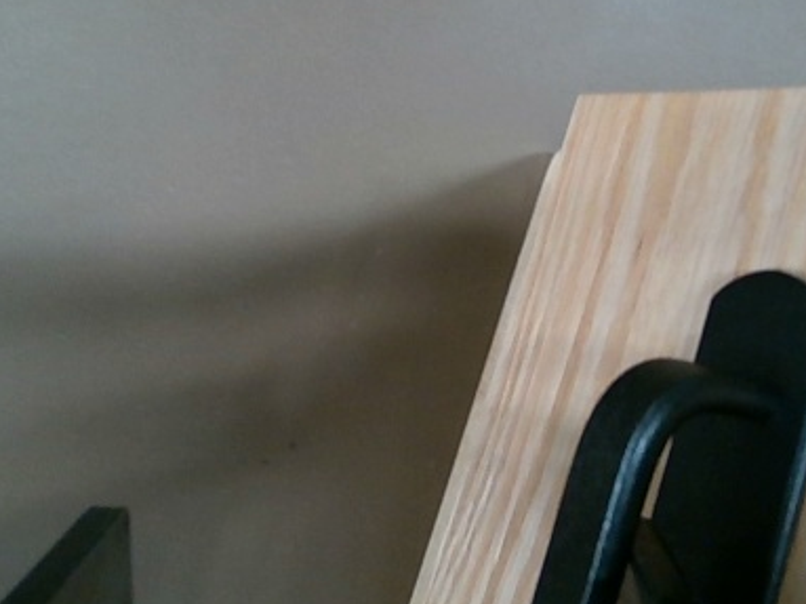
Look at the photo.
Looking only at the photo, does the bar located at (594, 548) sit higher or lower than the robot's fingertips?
lower
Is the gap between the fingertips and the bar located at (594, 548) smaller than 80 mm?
yep
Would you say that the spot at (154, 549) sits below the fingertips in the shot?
yep
